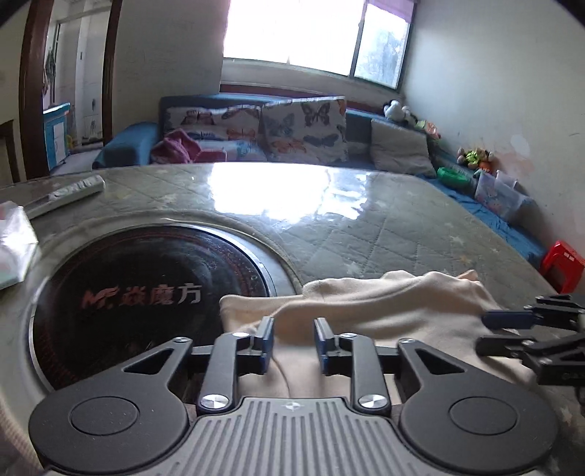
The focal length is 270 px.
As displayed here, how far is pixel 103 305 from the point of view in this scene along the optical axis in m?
0.185

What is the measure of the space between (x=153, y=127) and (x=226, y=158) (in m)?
0.561

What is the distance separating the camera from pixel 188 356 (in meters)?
0.089

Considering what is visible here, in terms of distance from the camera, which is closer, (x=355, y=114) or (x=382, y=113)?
(x=355, y=114)

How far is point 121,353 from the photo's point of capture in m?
0.156

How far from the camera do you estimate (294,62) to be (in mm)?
2191

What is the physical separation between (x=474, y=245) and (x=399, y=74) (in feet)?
10.337

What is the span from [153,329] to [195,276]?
0.069 meters

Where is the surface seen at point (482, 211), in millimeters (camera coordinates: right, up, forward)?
(1312, 325, 1543)

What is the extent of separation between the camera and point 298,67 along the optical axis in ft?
7.085

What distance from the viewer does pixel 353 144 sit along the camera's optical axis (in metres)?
1.925

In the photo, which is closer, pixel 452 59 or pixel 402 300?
pixel 402 300

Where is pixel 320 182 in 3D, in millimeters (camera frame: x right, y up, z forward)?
(46, 131, 461)

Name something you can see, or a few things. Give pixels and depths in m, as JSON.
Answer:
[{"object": "round hotplate", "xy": [146, 293], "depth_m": 0.207}]

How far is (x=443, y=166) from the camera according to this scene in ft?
6.743

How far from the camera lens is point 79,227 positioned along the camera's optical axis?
25.5 cm

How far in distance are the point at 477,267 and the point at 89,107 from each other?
4.510 meters

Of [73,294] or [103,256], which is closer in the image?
[73,294]
